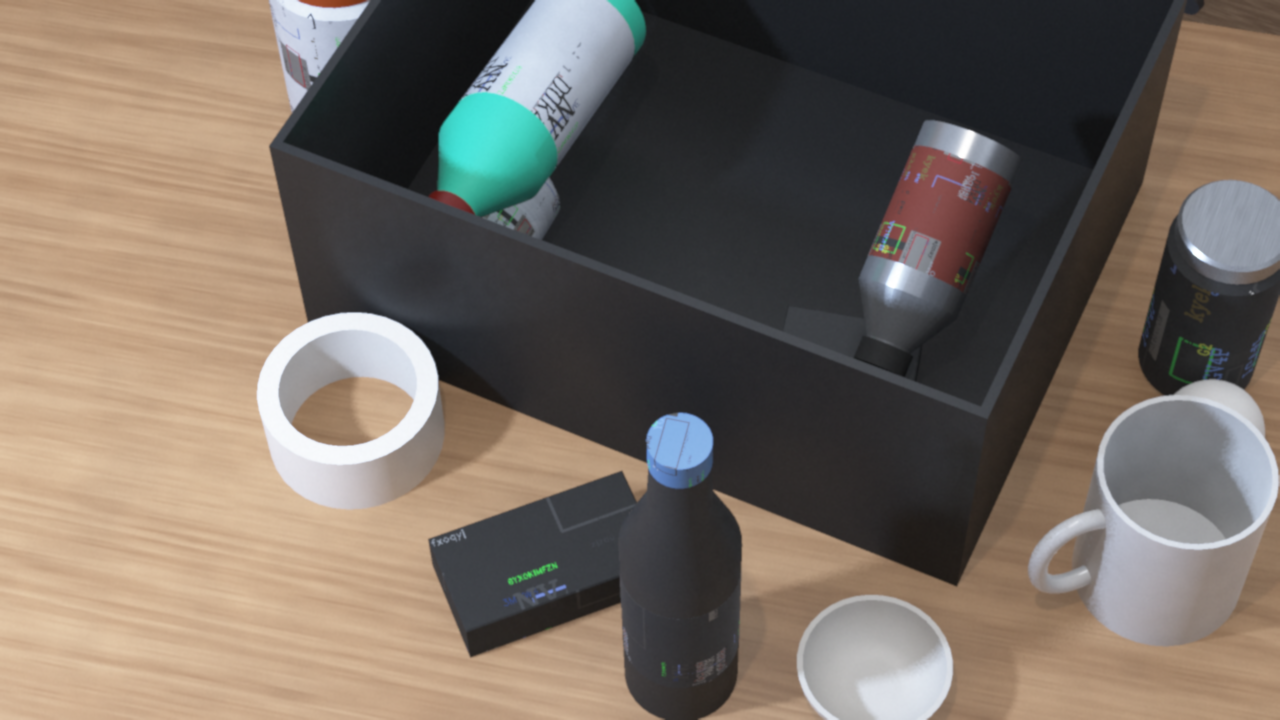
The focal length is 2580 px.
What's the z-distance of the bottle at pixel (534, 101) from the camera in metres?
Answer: about 1.42 m
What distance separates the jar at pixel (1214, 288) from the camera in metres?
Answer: about 1.35 m
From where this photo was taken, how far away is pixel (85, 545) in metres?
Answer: about 1.41 m
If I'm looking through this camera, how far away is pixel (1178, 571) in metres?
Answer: about 1.30 m
